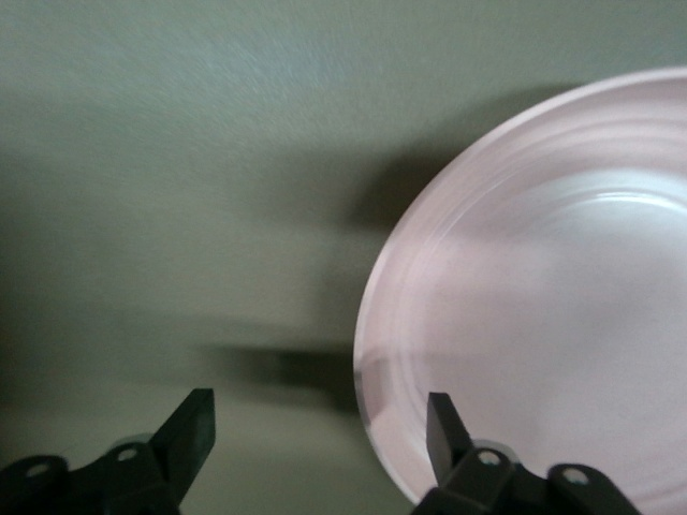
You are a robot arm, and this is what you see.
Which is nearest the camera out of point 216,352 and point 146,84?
Point 146,84
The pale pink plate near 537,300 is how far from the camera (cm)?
Roughly 16.8 cm
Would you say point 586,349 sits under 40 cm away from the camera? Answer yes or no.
Yes
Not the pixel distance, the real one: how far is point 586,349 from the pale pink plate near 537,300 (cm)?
Roughly 3.2 cm
